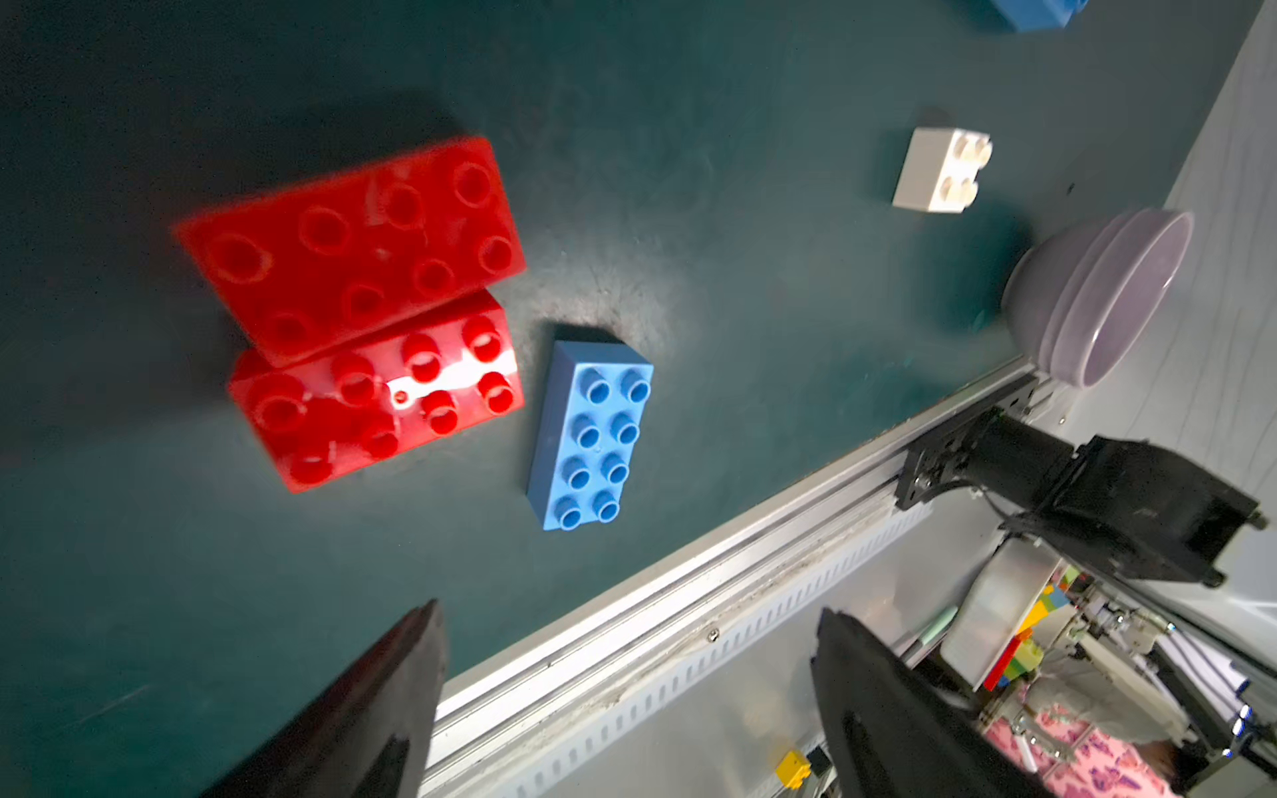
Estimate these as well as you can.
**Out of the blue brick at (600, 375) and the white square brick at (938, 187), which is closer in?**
blue brick

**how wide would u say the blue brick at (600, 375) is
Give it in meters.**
0.034

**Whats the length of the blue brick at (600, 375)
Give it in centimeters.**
6.5

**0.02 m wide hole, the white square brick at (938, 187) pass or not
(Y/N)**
N

